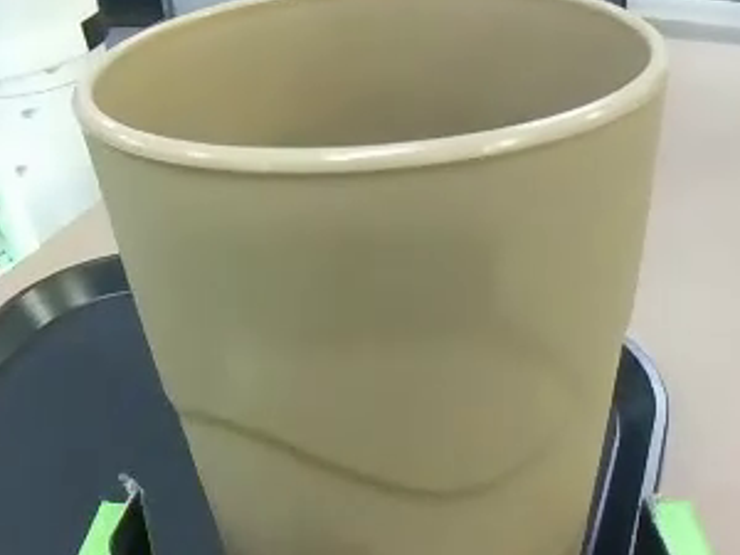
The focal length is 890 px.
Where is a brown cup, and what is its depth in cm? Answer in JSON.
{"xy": [378, 186], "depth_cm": 8.9}
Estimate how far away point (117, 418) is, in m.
0.30
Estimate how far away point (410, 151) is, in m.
0.09
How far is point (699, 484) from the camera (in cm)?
26.0
